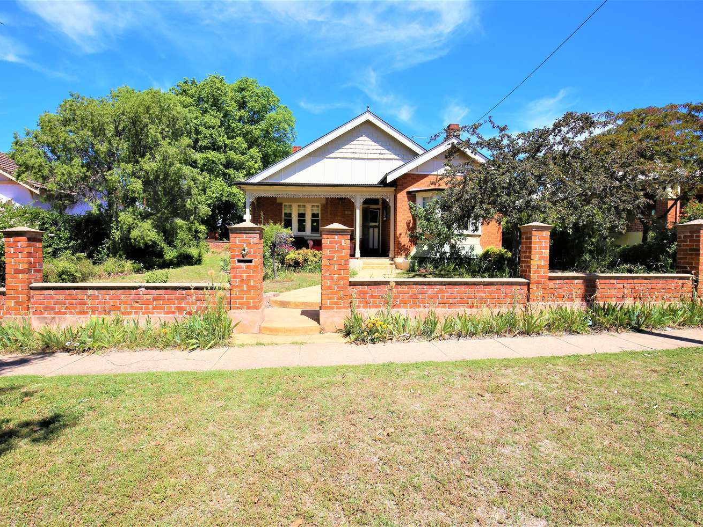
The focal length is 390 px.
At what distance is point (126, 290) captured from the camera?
6.89m

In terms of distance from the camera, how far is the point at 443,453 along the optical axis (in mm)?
3147

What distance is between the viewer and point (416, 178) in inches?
646

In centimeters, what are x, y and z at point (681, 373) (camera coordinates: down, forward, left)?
(137, 486, -411)

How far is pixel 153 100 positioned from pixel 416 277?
11.8 m

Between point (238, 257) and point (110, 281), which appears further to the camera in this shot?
point (110, 281)

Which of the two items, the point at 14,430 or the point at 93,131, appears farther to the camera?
the point at 93,131

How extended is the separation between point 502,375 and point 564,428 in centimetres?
138

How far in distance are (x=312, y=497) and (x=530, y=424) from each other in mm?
2162

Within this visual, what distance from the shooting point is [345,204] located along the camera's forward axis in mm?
19640

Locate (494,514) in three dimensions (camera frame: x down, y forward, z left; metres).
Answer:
(1.60, 2.49, -0.91)

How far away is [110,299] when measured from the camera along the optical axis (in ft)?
22.6

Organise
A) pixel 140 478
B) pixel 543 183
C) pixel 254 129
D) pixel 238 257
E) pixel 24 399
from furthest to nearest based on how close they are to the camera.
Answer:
pixel 254 129 → pixel 543 183 → pixel 238 257 → pixel 24 399 → pixel 140 478

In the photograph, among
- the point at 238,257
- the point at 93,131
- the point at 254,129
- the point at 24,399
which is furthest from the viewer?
the point at 254,129

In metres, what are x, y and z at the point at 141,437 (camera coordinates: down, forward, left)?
(1.50, 3.36, 1.81)

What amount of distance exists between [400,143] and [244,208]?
15.0 metres

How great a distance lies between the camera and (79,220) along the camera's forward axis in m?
14.9

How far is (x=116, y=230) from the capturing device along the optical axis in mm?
14382

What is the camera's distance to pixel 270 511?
2.49m

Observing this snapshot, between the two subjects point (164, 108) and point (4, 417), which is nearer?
point (4, 417)

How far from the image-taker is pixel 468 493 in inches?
105

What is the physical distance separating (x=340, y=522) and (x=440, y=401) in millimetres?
1981

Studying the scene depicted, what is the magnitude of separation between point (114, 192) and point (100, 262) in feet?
8.79
